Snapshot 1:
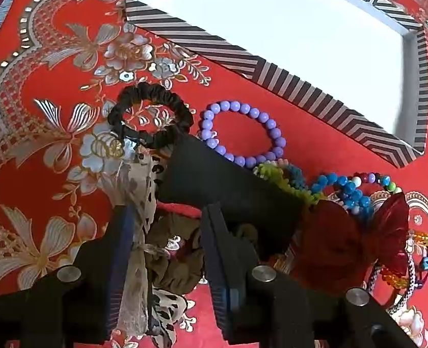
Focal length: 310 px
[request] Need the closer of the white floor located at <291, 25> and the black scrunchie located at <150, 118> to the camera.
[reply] black scrunchie
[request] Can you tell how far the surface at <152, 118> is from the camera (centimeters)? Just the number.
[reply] 26.0
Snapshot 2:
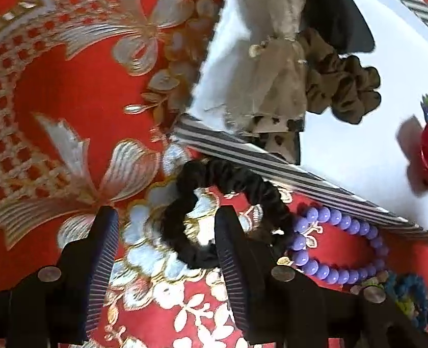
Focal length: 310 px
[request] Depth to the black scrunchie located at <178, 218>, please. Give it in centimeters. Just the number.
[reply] 14.8
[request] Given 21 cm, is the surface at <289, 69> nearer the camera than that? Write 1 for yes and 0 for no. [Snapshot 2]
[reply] 1
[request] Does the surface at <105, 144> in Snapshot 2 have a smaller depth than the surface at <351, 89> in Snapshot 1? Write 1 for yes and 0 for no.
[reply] 1
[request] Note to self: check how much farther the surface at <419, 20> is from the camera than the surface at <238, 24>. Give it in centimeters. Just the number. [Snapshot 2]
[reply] 7.0
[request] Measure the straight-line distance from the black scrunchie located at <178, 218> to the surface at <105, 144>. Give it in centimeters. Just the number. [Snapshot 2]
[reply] 5.1
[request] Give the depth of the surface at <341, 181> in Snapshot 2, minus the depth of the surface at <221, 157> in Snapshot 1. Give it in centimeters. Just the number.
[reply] -3.0
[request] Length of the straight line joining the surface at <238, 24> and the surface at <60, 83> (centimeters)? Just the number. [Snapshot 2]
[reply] 11.5
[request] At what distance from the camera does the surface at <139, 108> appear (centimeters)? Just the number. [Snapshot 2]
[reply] 15.8
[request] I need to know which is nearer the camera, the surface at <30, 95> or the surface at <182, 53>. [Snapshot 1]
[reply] surface at <30, 95>
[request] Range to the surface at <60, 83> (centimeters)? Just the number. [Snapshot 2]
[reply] 14.5
